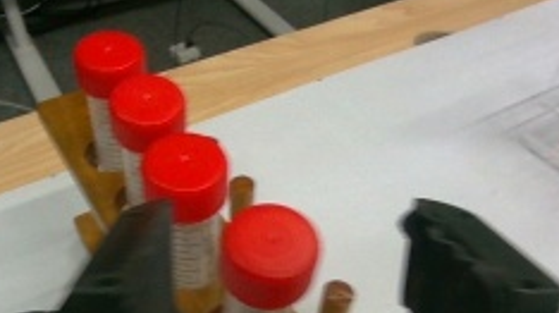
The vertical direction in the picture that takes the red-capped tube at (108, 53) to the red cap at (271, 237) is down.
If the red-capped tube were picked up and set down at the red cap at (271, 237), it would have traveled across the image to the right.
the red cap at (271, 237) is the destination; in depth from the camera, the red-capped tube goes closer
